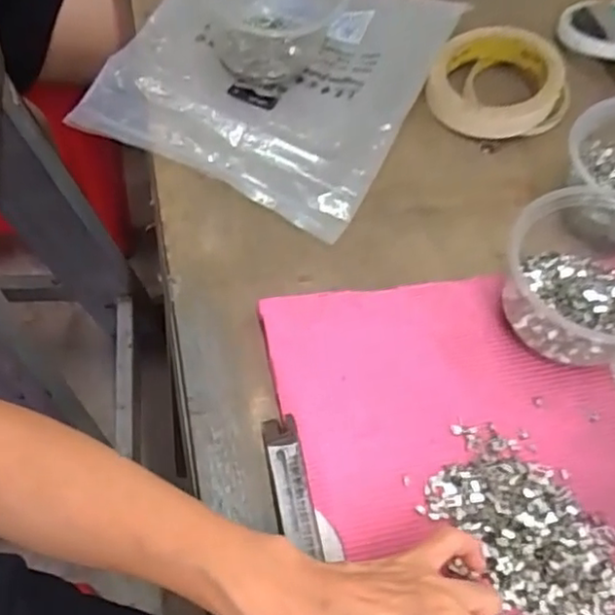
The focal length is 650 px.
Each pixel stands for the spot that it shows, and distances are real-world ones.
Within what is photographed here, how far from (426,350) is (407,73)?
0.246 m

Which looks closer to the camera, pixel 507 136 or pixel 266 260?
pixel 266 260

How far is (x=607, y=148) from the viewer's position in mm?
539

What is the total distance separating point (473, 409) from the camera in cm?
43.3

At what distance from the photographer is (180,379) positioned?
428 mm

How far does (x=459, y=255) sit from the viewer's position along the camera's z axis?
0.516 m

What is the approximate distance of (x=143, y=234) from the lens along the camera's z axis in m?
1.306

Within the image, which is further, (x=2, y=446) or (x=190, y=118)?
(x=190, y=118)

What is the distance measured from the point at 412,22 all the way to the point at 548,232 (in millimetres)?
233

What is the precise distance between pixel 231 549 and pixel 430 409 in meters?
0.174

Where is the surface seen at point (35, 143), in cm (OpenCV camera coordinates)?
(-32.1, -18.7, 75.9)

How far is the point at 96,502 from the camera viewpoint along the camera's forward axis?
1.010ft

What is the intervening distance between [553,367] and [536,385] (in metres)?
0.017

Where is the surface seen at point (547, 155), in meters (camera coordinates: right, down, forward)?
(0.179, -0.111, 0.579)

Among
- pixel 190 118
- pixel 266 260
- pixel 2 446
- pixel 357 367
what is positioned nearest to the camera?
pixel 2 446

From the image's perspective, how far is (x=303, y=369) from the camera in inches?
16.88

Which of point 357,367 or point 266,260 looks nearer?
point 357,367

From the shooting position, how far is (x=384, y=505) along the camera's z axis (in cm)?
38.8

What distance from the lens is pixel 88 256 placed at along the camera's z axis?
0.937 metres

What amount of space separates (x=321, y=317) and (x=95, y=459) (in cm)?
18.5

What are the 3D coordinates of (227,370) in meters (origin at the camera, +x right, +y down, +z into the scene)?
(-0.056, 0.044, 0.432)

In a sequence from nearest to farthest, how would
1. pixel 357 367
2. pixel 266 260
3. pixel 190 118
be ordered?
pixel 357 367
pixel 266 260
pixel 190 118

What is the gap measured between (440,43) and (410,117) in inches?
2.57
